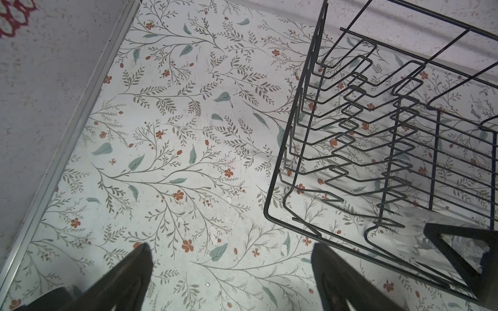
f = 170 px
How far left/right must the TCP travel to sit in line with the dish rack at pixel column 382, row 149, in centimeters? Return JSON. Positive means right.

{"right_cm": 28.4}

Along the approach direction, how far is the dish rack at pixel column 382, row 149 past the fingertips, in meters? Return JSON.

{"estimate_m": 0.231}

